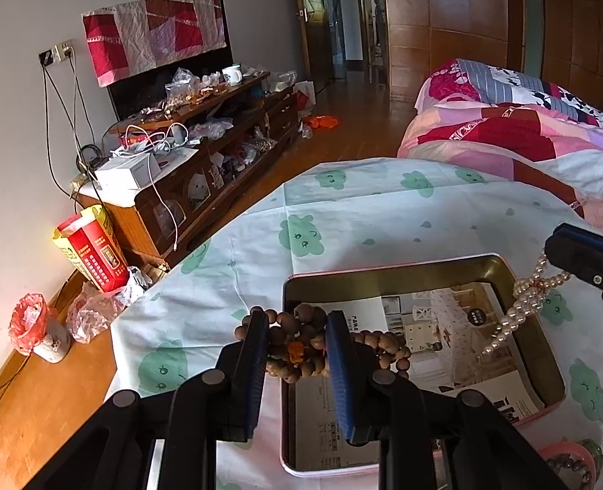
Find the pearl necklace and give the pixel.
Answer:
(520, 302)

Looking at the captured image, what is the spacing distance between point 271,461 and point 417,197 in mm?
335

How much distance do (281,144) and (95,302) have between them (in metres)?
1.429

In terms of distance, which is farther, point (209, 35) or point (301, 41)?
point (301, 41)

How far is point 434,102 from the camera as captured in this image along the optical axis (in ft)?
3.858

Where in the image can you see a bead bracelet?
(576, 466)

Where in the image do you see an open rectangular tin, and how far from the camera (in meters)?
(534, 336), 0.174 meters

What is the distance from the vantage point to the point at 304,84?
2.487 m

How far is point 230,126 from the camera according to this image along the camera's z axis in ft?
4.294

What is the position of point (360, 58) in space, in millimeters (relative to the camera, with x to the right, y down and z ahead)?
(974, -3035, 4127)

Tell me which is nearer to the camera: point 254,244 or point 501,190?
point 254,244

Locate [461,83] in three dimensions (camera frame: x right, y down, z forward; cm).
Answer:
(69.6, -69.4, 101.2)

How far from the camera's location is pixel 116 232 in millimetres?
1103

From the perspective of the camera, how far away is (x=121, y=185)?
0.885 m

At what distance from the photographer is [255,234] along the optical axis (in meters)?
0.338

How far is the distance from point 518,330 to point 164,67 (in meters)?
1.596

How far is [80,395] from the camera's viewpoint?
74.6 centimetres

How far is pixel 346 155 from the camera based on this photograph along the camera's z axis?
1.808 metres

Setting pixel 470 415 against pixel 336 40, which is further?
pixel 336 40

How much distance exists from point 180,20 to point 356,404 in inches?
66.72
